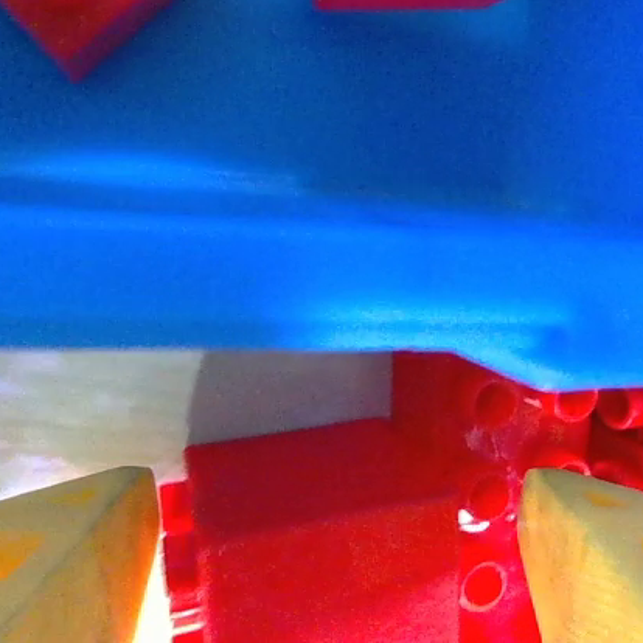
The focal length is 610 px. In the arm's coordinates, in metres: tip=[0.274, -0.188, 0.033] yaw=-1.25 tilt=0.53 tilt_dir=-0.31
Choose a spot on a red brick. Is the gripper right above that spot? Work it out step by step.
Red brick: at (317, 519)
Going straight down, the gripper lands at: (337, 460)
Offset right in the picture ≈ -0.007 m
Offset up in the picture ≈ -0.004 m
Picture right, in the arm's axes = (cos(yaw), sin(yaw)) = (cos(-1.25), sin(-1.25)) = (0.315, -0.949)
Picture up, in the arm's axes = (-sin(yaw), cos(yaw)) = (0.949, 0.315)
Move = offset right × picture right + offset up × picture up = -0.007 × (0.315, -0.949) + (-0.004) × (0.949, 0.315) = (-0.006, 0.005) m
Goal = tip + move = (0.274, -0.188) + (-0.006, 0.005) = (0.268, -0.183) m
Length of the move = √((-0.006)² + 0.005²) = 0.008 m
Lined up (within 0.02 m)? 0.008 < 0.02, so yes
